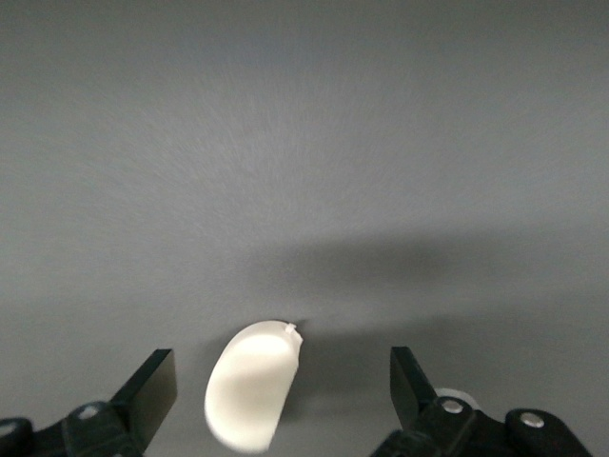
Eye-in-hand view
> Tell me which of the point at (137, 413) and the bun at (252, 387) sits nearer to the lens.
It looks like the point at (137, 413) is nearer.
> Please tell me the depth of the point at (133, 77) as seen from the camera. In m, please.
That's 0.216 metres.
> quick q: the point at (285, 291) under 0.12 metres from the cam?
No
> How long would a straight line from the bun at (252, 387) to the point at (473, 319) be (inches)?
Looks like 5.3 inches.
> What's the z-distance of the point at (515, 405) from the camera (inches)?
It's about 8.8 inches away.
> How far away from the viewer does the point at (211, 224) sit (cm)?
It's 22.0 centimetres away.
